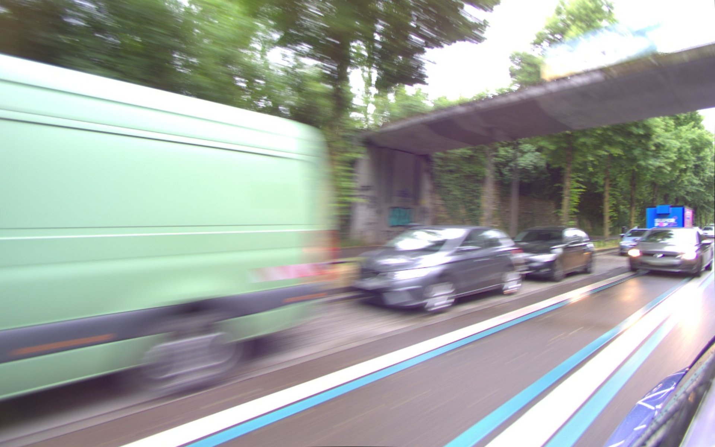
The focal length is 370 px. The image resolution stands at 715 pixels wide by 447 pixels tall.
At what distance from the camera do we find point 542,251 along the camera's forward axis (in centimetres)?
1036

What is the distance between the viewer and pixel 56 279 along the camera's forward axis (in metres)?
2.55

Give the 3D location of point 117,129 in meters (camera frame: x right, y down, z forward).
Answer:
(-1.86, -0.68, 2.92)

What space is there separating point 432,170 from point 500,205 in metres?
8.71

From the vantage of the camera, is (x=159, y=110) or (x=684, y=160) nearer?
(x=159, y=110)

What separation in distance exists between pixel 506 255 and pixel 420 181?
36.6 feet

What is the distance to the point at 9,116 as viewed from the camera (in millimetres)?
2484

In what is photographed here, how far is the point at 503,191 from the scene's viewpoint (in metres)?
26.1

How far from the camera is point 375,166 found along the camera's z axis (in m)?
16.7

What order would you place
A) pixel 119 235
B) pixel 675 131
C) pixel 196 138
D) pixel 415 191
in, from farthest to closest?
pixel 675 131 → pixel 415 191 → pixel 196 138 → pixel 119 235

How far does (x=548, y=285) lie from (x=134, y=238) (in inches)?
358

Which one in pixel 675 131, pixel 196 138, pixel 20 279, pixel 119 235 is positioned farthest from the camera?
pixel 675 131

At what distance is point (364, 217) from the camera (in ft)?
53.6

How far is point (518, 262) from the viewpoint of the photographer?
7.89 metres

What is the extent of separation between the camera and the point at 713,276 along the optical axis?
10424 mm

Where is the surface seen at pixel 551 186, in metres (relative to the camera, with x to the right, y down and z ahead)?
(18.48, -2.89, 34.31)

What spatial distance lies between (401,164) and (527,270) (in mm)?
8921

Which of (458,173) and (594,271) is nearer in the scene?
(594,271)

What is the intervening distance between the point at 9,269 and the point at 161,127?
1432 millimetres

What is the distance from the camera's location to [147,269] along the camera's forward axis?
2950mm

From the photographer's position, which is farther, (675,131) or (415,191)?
(675,131)

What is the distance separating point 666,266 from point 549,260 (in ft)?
15.1

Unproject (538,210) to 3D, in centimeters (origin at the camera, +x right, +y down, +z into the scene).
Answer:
(1502, -69, 2986)
